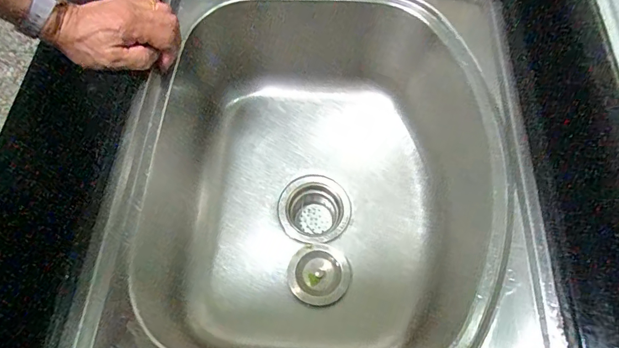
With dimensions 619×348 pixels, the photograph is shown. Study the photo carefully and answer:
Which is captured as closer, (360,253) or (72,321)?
(72,321)

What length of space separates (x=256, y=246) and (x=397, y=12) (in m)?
0.373

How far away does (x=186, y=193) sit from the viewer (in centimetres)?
60.2

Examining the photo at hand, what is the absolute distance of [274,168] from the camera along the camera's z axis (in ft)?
2.078

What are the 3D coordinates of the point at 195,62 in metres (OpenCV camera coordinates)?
(-0.166, -0.163, 0.589)

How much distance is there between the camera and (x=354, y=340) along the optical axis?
511mm

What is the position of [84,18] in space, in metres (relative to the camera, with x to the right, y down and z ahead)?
(-0.236, -0.163, 0.420)

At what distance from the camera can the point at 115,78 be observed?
426mm

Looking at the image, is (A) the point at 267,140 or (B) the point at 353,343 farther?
(A) the point at 267,140

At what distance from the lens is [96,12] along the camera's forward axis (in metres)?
0.422

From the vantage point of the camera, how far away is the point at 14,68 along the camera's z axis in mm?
1360

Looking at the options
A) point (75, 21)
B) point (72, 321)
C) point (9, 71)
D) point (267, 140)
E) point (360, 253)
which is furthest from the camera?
point (9, 71)

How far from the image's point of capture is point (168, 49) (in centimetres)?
45.8

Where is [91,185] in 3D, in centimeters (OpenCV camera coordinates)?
(-22.2, 1.1, 40.7)

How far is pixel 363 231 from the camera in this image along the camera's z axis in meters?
0.603

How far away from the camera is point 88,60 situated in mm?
420

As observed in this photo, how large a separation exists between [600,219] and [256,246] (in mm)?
404

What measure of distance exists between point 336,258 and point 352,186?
0.393 ft

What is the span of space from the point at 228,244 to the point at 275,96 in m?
0.253

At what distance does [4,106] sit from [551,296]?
1565mm

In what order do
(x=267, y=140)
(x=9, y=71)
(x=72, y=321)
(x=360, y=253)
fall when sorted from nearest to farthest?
(x=72, y=321)
(x=360, y=253)
(x=267, y=140)
(x=9, y=71)

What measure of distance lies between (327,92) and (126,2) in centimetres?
33.6

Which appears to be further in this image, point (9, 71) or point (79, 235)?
point (9, 71)
